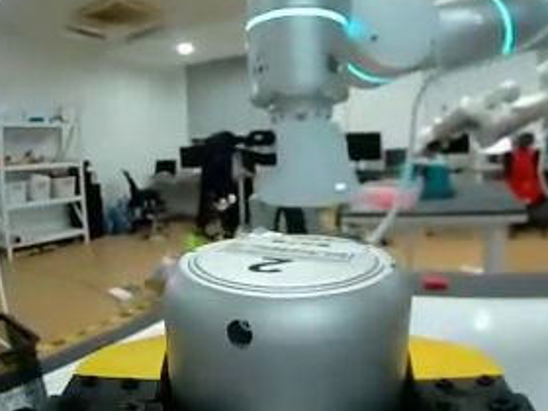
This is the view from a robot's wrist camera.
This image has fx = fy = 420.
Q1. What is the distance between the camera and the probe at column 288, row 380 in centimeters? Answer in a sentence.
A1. By my estimate, the probe at column 288, row 380 is 7 centimetres from the camera.

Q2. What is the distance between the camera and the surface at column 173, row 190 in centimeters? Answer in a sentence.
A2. The distance between the camera and the surface at column 173, row 190 comes out to 585 centimetres.

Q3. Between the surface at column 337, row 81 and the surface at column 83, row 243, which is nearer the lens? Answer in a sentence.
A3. Weighing the surface at column 83, row 243 against the surface at column 337, row 81 for camera distance, the nearer is the surface at column 337, row 81.

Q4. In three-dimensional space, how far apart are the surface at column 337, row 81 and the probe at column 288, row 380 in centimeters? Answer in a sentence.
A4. Between the surface at column 337, row 81 and the probe at column 288, row 380, the distance is 33 centimetres.

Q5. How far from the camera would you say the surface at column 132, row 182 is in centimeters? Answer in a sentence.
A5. Relative to the camera, the surface at column 132, row 182 sits at a depth of 551 centimetres.

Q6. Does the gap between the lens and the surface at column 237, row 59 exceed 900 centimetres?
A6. no

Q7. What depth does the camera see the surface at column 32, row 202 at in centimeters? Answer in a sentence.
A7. The distance from the camera to the surface at column 32, row 202 is 414 centimetres.

